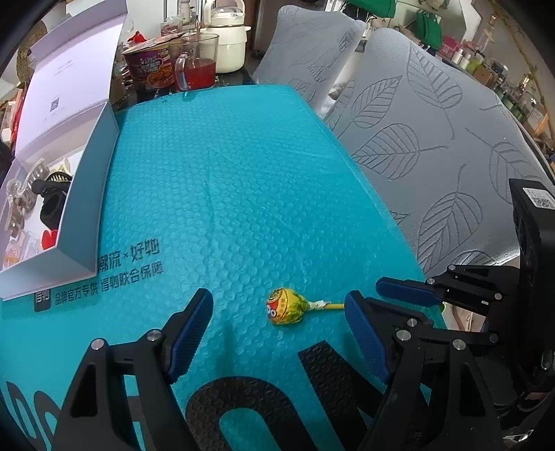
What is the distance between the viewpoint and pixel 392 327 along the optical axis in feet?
0.26

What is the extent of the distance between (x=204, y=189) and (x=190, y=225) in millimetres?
40

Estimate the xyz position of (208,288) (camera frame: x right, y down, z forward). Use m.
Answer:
(-0.052, 0.041, 0.154)

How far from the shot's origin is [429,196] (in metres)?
0.26

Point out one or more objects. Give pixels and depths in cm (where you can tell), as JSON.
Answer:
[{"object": "lollipop", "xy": [286, 306], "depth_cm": 13.3}, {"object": "teal bubble mailer", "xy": [225, 173], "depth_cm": 20.7}, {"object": "open white box", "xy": [87, 208]}]

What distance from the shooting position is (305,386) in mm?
128

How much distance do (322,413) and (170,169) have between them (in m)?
0.27

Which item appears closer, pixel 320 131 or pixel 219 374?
pixel 219 374

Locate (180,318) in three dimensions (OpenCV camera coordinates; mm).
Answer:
(-45, 39, 86)

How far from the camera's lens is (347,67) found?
0.39 m

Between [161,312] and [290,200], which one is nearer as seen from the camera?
[161,312]

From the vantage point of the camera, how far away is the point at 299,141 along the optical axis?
0.24 meters

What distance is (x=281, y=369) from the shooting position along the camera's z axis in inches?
5.24

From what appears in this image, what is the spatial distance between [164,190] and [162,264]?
0.257 feet

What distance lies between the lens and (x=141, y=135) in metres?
0.22

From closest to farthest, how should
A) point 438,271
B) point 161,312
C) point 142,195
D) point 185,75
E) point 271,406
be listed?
1. point 271,406
2. point 161,312
3. point 142,195
4. point 185,75
5. point 438,271

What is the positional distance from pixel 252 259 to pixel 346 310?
3.37 inches

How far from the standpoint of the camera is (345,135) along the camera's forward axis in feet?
1.15
